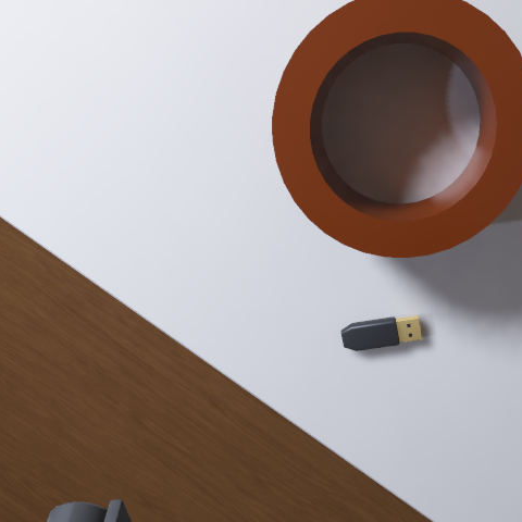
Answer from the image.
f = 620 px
hand lined up w/ the roll of tape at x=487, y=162 to within 3 cm? Write 1 for yes and 0 for no.
0
How far in front of the end effector tip, along its axis, is the roll of tape in cm? Digits only.
16.3
need to line the fingers up with the plug, which way, left or right?
right
From fingertips to the spot at x=110, y=60, what's the distance in cm? Digits only.
26.5
Is the plug beyond where the jaws end up after a 10 cm advance along their pointing direction? Write 1 for yes and 0 for no.
1
